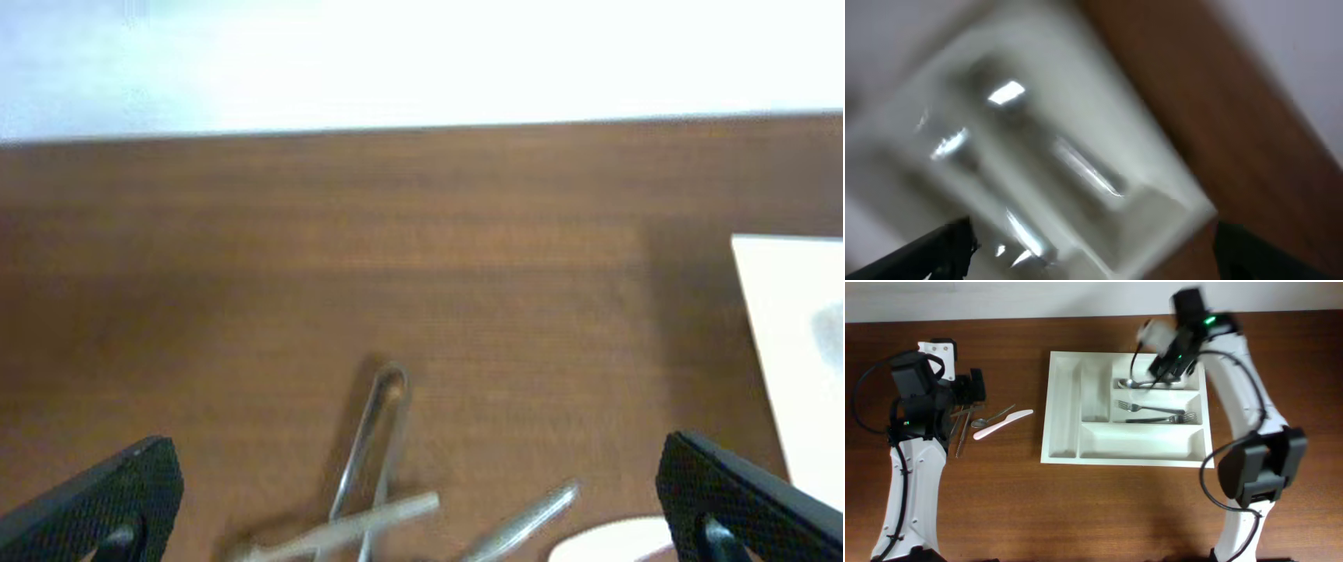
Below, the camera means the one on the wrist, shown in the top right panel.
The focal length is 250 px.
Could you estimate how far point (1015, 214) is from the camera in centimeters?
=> 26.0
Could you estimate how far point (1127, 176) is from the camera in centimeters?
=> 27.9
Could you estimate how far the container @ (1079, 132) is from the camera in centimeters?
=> 26.7
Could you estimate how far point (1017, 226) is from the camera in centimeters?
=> 26.2
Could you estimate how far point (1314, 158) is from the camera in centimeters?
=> 33.9
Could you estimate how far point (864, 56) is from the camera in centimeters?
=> 22.5
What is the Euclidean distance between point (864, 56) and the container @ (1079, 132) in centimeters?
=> 20.8
